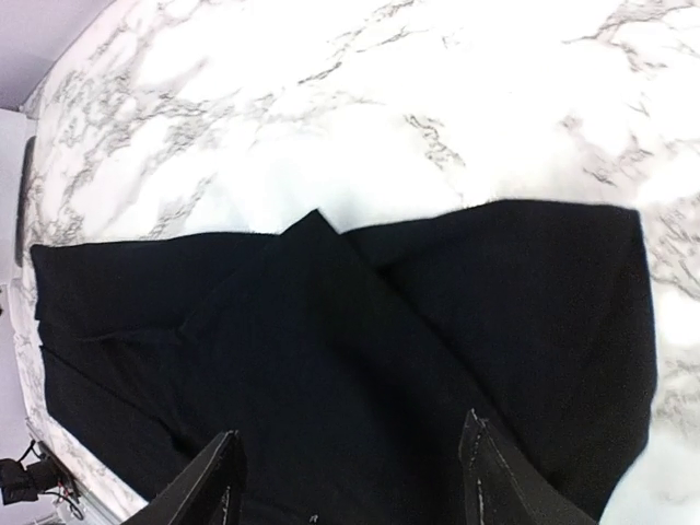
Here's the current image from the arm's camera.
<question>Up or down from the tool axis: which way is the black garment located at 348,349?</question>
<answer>Shift down.</answer>
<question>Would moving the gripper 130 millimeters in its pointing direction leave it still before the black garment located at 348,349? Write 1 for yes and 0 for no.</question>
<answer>0</answer>
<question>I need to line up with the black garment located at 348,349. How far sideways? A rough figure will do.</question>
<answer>Around 3 millimeters to the right.</answer>
